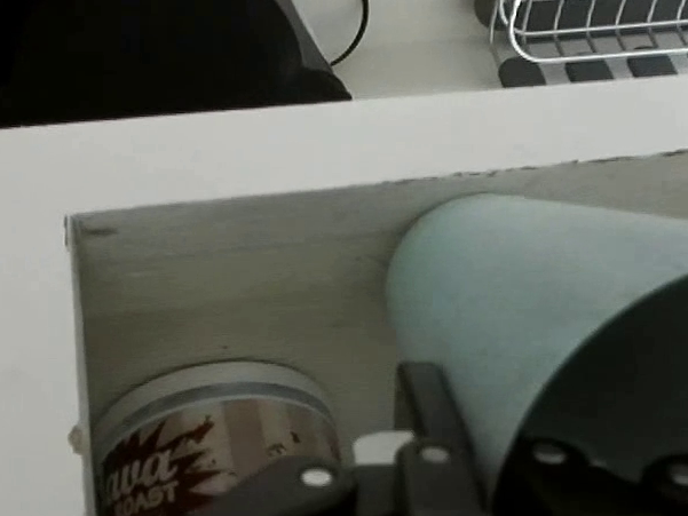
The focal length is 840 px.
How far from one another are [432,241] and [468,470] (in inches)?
4.52

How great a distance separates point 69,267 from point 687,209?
0.202m

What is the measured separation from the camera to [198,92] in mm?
443

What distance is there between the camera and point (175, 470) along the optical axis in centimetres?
25.7

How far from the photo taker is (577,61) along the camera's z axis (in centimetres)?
77.0

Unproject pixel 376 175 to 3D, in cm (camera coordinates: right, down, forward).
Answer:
(0.9, -2.3, 24.5)

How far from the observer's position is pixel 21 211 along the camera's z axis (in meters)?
0.218

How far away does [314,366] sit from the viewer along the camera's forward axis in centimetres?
30.0

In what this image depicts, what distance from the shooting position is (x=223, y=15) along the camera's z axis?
1.388ft

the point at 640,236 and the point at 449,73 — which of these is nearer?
the point at 640,236

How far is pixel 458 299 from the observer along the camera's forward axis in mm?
188

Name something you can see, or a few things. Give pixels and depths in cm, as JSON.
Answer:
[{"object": "bottom shelf", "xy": [242, 302], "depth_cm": 26.4}, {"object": "pale light-blue cup", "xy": [527, 261], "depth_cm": 17.5}, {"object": "coffee can", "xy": [218, 443], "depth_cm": 26.2}]

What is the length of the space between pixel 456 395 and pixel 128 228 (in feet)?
0.371

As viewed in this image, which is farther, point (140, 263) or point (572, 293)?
point (140, 263)

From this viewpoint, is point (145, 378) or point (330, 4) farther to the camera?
point (330, 4)

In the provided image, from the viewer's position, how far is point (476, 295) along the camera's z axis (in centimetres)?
18.0

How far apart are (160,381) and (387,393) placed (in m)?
0.092

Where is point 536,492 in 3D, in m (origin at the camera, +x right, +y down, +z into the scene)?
(0.027, 0.033, 0.118)
